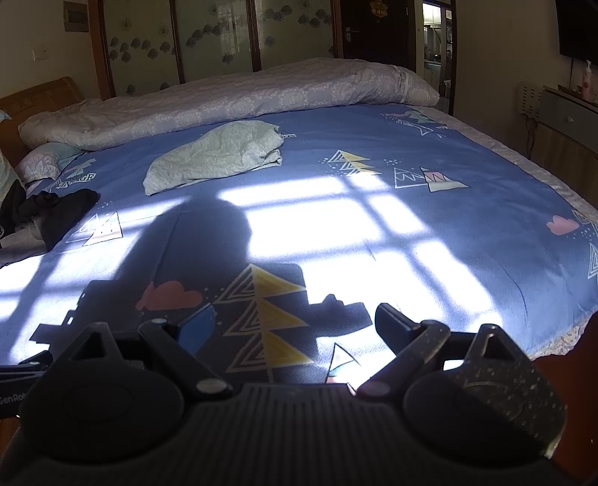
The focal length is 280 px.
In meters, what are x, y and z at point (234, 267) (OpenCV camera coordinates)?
(-0.065, 0.029, 0.306)

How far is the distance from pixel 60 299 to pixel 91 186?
0.43 meters

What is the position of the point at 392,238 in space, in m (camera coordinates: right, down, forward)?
(0.121, -0.004, 0.326)

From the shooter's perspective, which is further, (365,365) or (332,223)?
(332,223)

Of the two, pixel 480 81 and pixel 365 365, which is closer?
pixel 365 365

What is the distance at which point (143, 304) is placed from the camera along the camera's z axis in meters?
0.27

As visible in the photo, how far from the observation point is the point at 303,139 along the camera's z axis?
25.47 inches

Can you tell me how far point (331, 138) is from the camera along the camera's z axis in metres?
0.65

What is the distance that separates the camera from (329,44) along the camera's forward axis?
1879 millimetres

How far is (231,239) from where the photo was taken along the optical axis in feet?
1.15

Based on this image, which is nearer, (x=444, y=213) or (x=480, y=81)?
(x=444, y=213)

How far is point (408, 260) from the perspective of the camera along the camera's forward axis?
29.1 cm

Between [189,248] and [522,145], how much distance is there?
6.171ft

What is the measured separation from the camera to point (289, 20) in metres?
1.71

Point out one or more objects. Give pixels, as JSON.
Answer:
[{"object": "cabinet", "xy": [564, 123]}]

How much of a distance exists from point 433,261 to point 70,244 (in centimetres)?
56.4

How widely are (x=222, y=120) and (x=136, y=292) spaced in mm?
768

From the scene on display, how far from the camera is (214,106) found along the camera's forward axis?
867 mm
